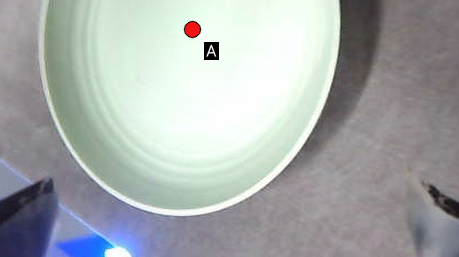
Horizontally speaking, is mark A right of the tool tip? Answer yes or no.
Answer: no
